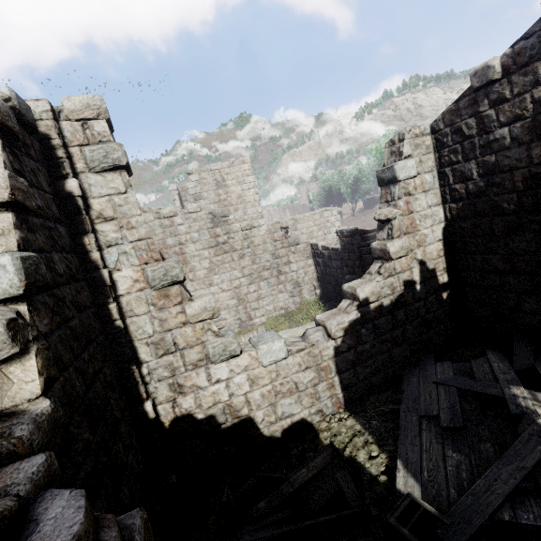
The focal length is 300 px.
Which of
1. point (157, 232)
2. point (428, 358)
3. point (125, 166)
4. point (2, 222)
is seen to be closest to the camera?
point (2, 222)

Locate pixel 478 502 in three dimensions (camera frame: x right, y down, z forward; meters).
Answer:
(3.00, 3.34, 4.24)

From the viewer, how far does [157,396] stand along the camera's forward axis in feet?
20.3

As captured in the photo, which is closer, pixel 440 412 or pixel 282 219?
pixel 440 412

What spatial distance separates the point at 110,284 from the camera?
5.58 meters

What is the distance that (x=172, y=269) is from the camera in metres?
6.12

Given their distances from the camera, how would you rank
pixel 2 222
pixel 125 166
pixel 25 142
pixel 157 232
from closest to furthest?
1. pixel 2 222
2. pixel 25 142
3. pixel 125 166
4. pixel 157 232

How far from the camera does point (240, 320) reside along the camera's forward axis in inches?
635

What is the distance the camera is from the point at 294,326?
14.3 m

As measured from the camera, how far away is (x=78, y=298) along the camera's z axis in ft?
15.3

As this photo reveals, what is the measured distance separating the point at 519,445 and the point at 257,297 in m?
12.6

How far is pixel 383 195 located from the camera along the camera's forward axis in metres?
8.32

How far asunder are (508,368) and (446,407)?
194 centimetres

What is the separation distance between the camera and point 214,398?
6.54m

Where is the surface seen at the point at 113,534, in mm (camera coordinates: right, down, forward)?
(-929, 1573, 1809)

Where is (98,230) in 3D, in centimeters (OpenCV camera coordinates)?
(-323, -76, 577)

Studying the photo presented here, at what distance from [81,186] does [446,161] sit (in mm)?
8494

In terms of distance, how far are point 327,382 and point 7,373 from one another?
245 inches

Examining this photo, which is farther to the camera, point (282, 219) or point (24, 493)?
point (282, 219)

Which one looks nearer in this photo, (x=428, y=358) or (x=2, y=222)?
(x=2, y=222)

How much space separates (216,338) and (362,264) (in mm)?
7814

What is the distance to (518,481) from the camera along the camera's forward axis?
428cm

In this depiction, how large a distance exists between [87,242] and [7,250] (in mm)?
2309
